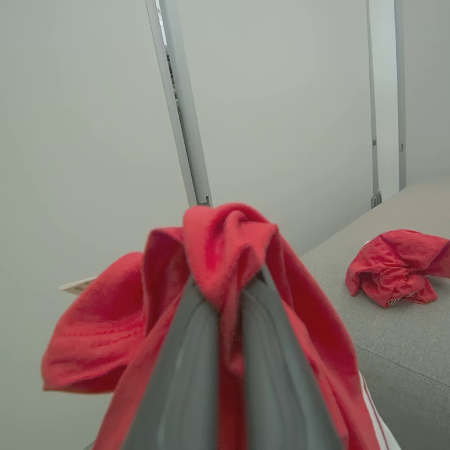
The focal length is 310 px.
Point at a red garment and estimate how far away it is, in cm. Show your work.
Location: (405, 255)
Edge pixels: (398, 230), (405, 300)
Span in the image = √((405 - 398)² + (300 - 230)²) = 70 px
Physical span ≈ 11.0 cm
Depth = focal length × physical span / span in the image = 310 × 11.0 / 70 = 48.7 cm
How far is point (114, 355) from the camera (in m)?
0.10
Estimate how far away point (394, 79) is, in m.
1.27
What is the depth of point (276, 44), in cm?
91.7
